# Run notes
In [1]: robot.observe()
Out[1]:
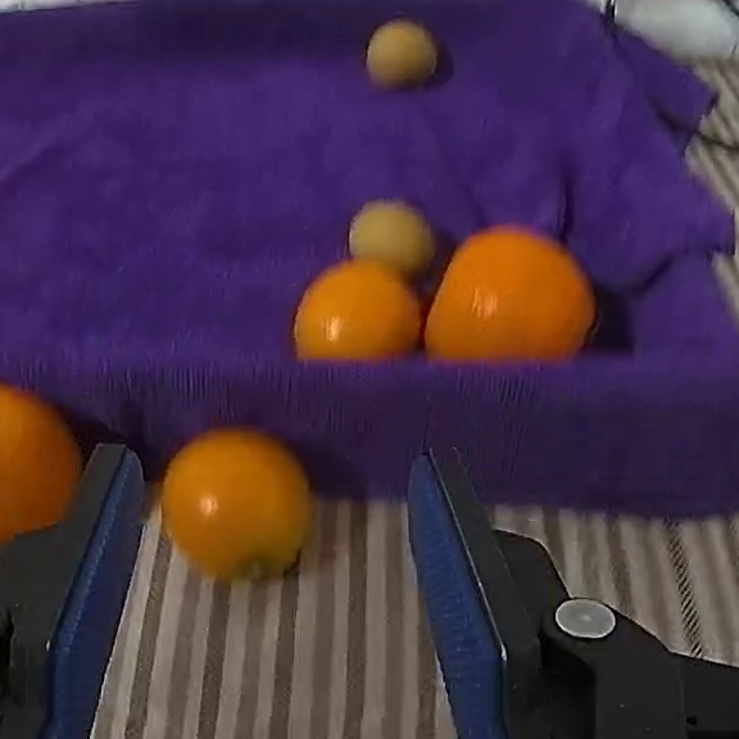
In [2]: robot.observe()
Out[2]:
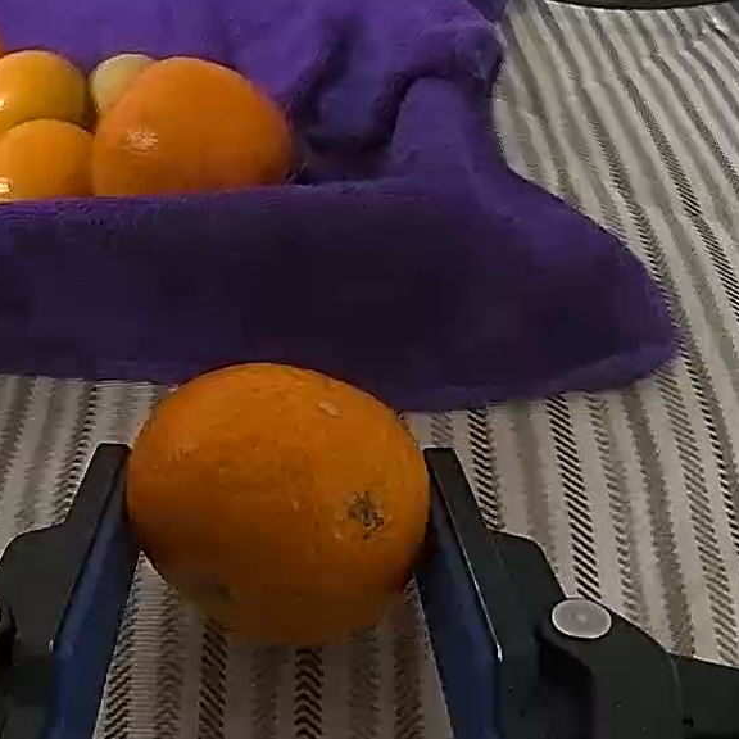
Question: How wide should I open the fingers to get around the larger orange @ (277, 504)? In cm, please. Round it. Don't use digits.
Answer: Four centimetres

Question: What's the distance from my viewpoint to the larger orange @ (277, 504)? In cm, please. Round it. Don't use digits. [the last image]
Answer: Nine centimetres

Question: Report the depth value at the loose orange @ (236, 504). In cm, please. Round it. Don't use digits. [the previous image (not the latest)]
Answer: Seventeen centimetres

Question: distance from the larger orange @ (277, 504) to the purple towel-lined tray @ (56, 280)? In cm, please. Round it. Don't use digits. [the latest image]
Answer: Eight centimetres

